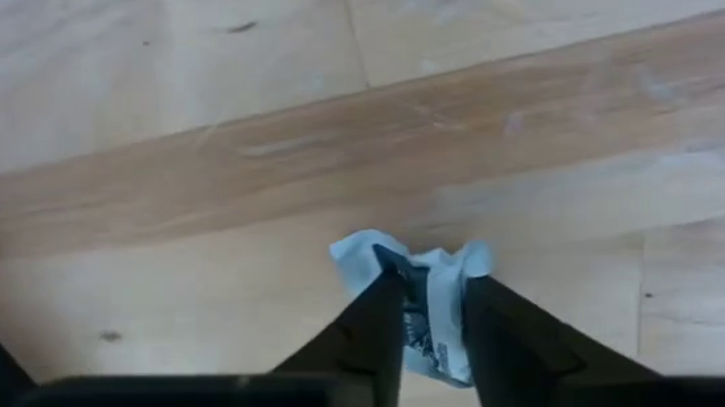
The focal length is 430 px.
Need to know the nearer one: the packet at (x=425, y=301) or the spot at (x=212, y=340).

The packet at (x=425, y=301).

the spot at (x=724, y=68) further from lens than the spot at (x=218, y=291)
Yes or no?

No.

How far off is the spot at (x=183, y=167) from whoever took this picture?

Roughly 92 mm.

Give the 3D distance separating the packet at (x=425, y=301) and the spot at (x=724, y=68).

Roughly 73 mm.

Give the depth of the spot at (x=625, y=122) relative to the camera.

Roughly 81 mm.

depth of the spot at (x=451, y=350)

Roughly 94 mm.

